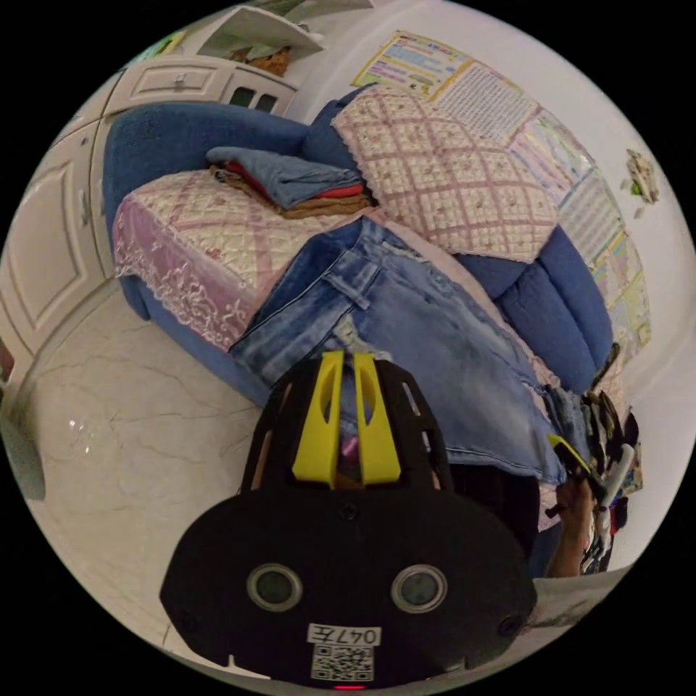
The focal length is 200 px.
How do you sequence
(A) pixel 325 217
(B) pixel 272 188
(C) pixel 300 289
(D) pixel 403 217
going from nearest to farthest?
(C) pixel 300 289
(B) pixel 272 188
(A) pixel 325 217
(D) pixel 403 217

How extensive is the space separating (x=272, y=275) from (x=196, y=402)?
59.4 centimetres

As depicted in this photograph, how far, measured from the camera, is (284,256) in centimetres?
26.3

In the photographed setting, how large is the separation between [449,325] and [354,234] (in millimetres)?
269

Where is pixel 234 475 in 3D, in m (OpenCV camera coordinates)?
(-0.370, 0.380, 0.512)

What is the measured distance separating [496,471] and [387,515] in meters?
0.276

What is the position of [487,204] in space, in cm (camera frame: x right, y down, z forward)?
(47.0, -52.1, 50.4)

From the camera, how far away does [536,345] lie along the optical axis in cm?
71.3

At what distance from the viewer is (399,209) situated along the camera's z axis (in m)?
0.593

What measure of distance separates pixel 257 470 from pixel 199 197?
450mm

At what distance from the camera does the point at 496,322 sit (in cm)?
62.4

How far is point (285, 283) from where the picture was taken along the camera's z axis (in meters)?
0.232

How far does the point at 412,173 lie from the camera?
510 mm

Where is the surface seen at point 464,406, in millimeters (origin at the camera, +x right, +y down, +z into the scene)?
(159, 75, 261)

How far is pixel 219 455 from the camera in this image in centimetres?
52.1

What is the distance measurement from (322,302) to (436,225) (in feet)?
2.026

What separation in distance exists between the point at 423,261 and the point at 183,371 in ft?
2.804

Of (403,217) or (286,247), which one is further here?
(403,217)

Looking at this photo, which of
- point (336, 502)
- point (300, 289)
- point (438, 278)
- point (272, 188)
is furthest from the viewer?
point (438, 278)

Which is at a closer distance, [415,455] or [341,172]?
[415,455]

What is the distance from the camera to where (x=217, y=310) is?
230 millimetres

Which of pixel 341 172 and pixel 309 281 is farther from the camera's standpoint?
pixel 341 172

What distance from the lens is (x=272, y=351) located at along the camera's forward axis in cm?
19.2
